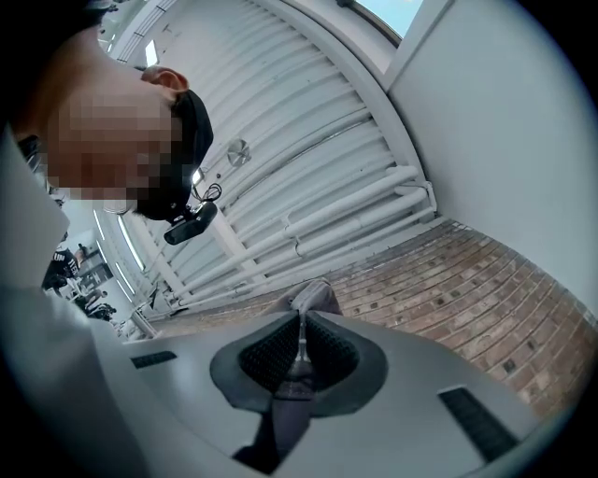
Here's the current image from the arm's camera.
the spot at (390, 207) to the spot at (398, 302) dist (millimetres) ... 572
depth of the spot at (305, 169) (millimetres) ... 1197
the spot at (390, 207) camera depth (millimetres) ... 806
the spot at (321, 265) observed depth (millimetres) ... 1154
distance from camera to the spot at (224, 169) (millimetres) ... 1305
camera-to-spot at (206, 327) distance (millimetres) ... 1233
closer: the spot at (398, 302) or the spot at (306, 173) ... spot at (398, 302)
